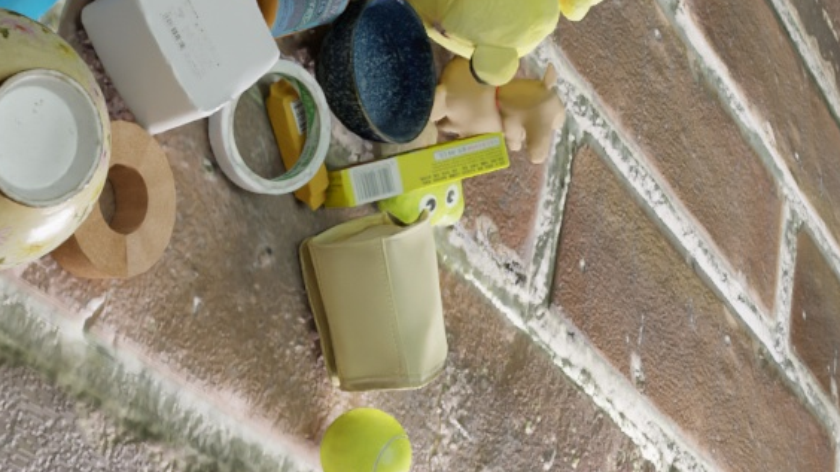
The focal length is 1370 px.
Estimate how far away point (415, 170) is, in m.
1.018
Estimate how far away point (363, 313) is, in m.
0.970
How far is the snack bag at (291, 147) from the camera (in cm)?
98.4
